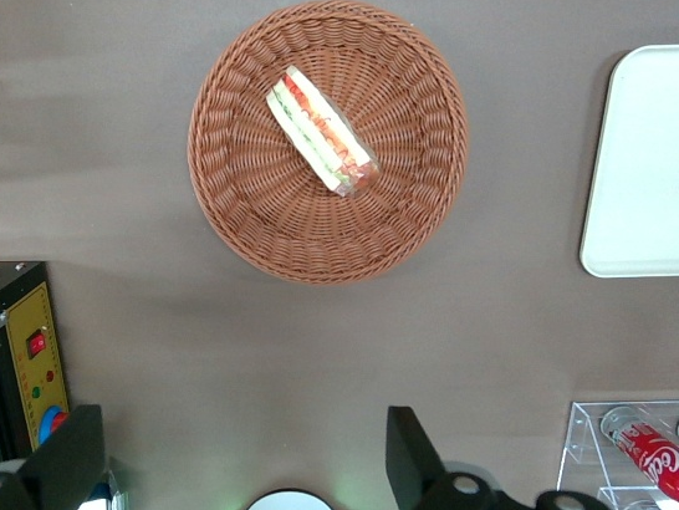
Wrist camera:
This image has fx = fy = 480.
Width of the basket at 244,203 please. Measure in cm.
The basket at 244,203: about 29.3 centimeters.

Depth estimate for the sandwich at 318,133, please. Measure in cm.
45.8 centimeters, roughly.

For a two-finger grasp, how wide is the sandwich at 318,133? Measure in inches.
Just about 2.1 inches.

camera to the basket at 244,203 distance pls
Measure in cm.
I'd say 56.4 centimeters.

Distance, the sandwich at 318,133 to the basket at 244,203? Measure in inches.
The distance is about 5.6 inches.

